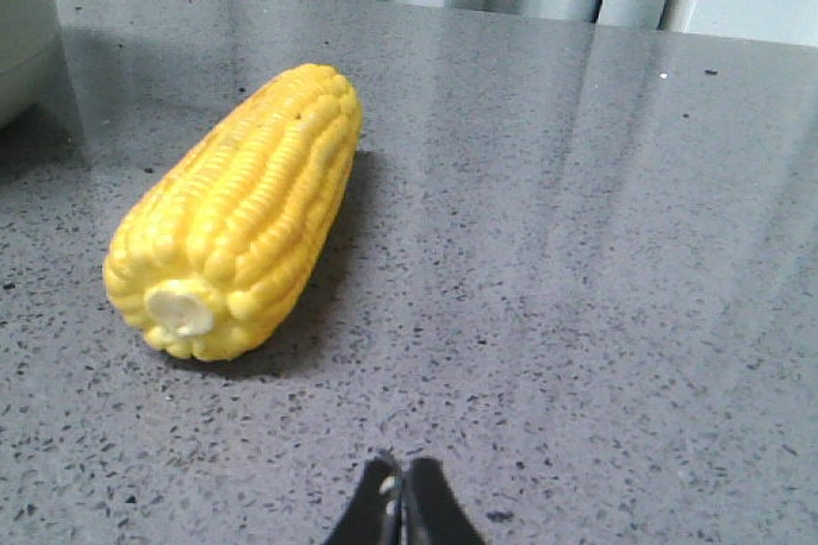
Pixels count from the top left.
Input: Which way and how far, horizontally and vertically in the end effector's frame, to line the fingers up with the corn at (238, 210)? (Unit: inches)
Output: Left: 1.7 in, up: 1.4 in.
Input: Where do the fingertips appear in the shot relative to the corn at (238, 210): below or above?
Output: Below.
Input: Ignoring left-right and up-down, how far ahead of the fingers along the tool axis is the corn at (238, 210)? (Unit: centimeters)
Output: 8.1 cm.
